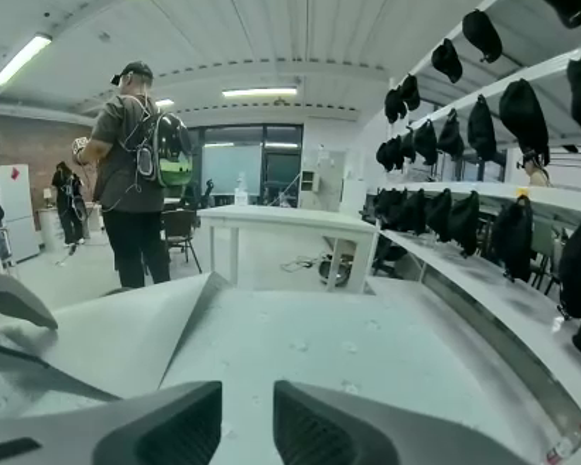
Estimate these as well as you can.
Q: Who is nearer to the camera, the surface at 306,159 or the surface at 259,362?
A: the surface at 259,362
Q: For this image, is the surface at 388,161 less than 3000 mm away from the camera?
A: yes
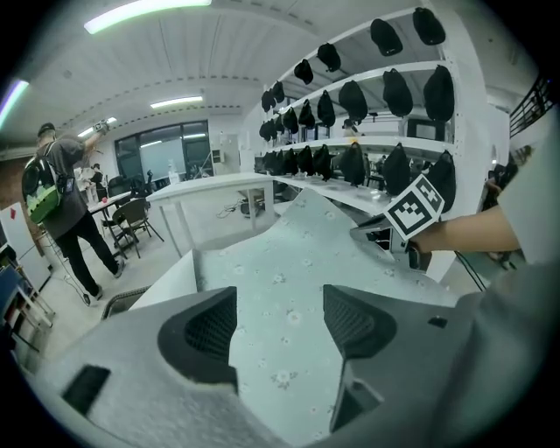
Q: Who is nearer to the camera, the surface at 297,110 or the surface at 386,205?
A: the surface at 386,205
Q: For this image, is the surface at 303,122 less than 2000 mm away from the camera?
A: yes
